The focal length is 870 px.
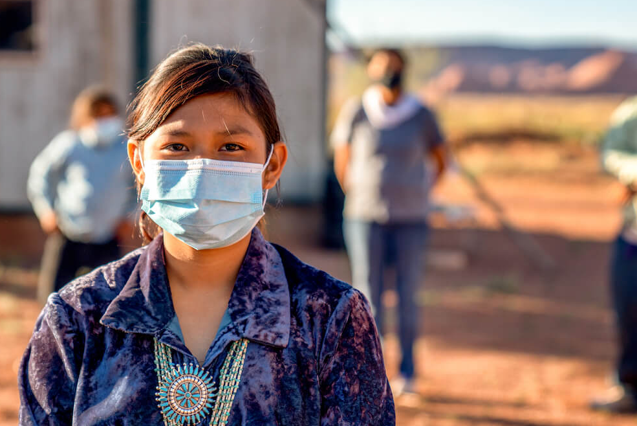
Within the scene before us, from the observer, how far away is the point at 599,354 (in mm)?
6971

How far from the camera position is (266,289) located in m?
1.79

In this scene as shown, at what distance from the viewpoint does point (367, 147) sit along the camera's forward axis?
524cm

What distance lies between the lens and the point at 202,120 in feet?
5.85

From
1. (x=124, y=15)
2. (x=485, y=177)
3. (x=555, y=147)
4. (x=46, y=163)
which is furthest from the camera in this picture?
(x=555, y=147)

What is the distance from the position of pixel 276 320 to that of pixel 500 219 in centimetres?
886

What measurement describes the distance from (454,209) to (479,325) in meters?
3.20

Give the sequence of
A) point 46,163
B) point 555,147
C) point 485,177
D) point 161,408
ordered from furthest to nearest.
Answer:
1. point 555,147
2. point 485,177
3. point 46,163
4. point 161,408

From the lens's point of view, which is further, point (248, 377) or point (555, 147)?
point (555, 147)

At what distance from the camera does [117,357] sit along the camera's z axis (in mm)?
1694

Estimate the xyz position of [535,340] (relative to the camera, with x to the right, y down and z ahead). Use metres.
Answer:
(1.83, 1.07, 7.39)

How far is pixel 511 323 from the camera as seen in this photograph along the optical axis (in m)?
8.00

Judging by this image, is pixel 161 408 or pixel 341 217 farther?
pixel 341 217

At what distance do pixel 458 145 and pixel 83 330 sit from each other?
29.9 meters

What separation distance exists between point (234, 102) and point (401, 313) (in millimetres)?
3652

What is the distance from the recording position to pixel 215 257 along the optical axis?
1882 mm

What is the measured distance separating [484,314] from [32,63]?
589cm

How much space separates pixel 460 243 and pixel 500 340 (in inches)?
194

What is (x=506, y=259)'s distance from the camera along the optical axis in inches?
445

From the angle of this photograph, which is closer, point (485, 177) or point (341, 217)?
point (341, 217)

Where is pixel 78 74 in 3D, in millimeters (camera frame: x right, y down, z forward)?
(-2831, -1630, 10161)

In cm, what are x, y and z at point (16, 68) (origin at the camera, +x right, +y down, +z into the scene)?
(-353, -168, 1003)

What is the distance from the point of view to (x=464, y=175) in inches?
380
